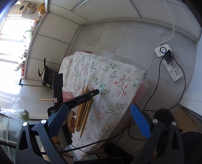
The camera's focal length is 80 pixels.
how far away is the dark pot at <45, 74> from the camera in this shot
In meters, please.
~0.913 m
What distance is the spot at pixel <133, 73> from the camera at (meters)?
~0.202 m
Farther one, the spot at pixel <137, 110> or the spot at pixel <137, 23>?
The spot at pixel <137, 23>
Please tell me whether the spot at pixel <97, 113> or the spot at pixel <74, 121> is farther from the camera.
The spot at pixel <97, 113>
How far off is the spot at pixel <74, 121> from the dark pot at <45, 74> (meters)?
~1.026 m
